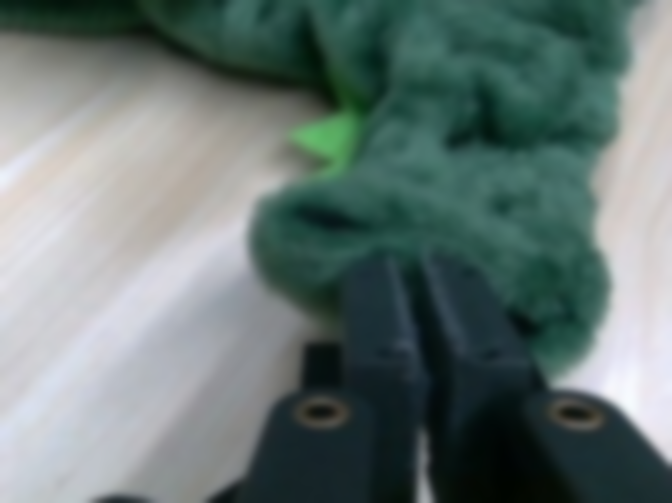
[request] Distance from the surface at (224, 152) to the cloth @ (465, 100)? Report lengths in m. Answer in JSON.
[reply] {"result_m": 0.062}
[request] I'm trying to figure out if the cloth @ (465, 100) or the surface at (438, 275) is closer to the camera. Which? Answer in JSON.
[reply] {"result": "surface at (438, 275)"}
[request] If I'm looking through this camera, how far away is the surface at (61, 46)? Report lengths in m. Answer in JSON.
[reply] {"result_m": 0.180}
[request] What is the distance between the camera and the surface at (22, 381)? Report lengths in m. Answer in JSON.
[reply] {"result_m": 0.129}
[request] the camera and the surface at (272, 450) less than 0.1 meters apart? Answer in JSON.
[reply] {"result": true}
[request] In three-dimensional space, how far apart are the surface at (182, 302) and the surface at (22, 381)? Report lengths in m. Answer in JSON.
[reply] {"result_m": 0.035}
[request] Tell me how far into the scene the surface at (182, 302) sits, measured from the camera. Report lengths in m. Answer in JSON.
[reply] {"result_m": 0.144}
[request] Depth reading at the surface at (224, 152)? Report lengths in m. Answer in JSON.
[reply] {"result_m": 0.169}
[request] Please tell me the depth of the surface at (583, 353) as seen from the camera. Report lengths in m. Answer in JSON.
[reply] {"result_m": 0.123}
